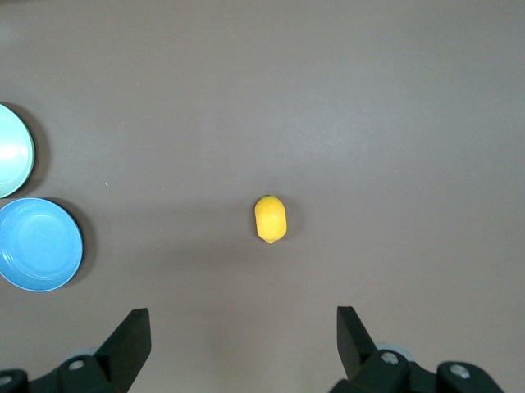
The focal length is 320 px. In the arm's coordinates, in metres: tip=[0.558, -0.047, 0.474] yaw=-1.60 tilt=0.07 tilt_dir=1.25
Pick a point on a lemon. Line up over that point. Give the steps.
Lemon: at (271, 213)
Spot straight below the gripper: (272, 209)
Error right in the image ≈ -0.002 m
Error up in the image ≈ -0.007 m
Image right, in the arm's axes = (cos(yaw), sin(yaw)) = (cos(-1.60), sin(-1.60)) = (-0.029, -1.000)
Image up, in the arm's axes = (-sin(yaw), cos(yaw)) = (1.000, -0.029)
Move = error right * image right + error up * image up = -0.002 * (-0.029, -1.000) + (-0.007) * (1.000, -0.029) = (-0.007, 0.002) m
Target = tip + move = (0.558, -0.047) + (-0.007, 0.002) = (0.551, -0.045) m
Length of the move = sqrt((-0.007)^2 + 0.002^2) = 0.007 m
Lined up before moving (within 0.02 m)? 0.007 < 0.02, so yes
